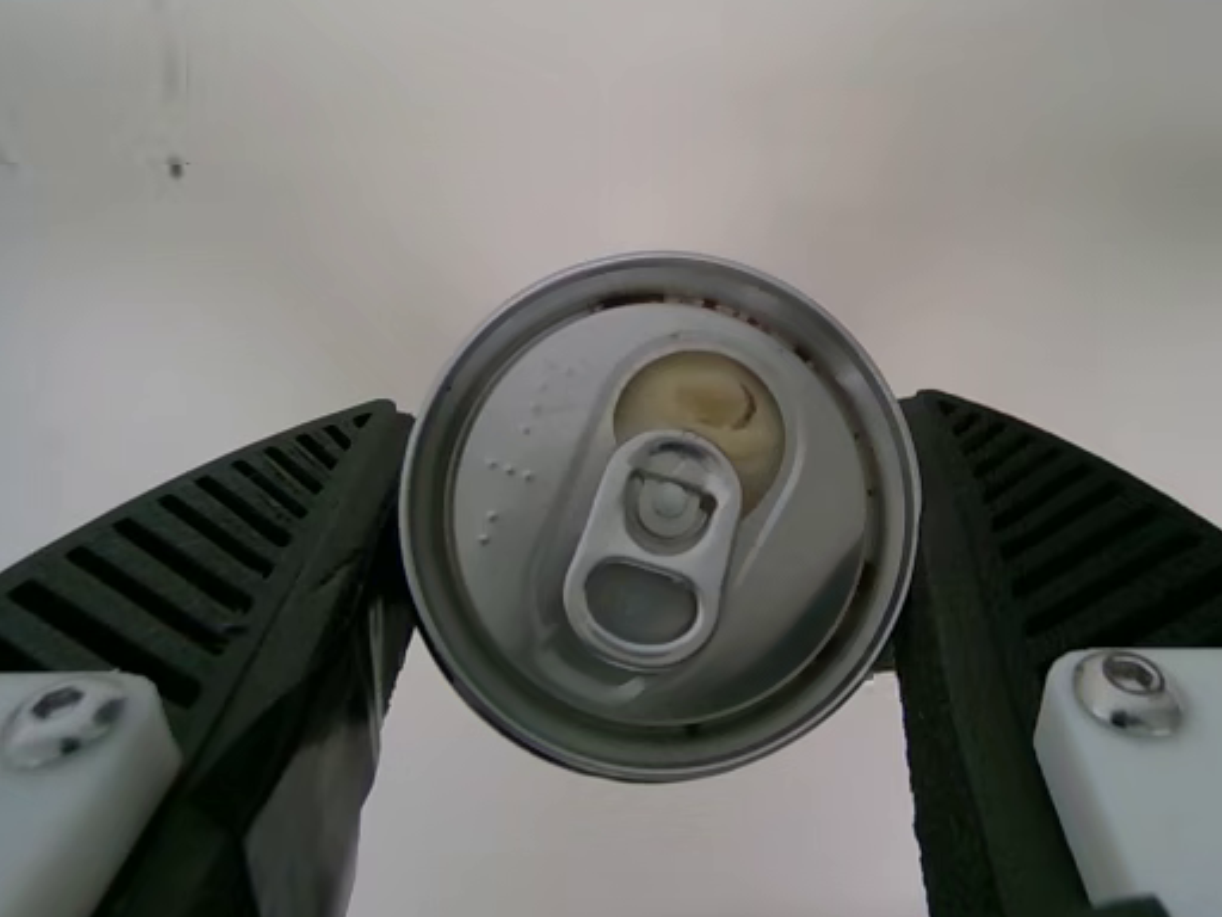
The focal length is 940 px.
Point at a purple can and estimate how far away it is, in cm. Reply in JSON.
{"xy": [664, 593], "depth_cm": 9.9}
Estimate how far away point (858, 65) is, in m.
0.40
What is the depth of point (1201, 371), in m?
0.41
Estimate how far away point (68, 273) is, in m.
0.33
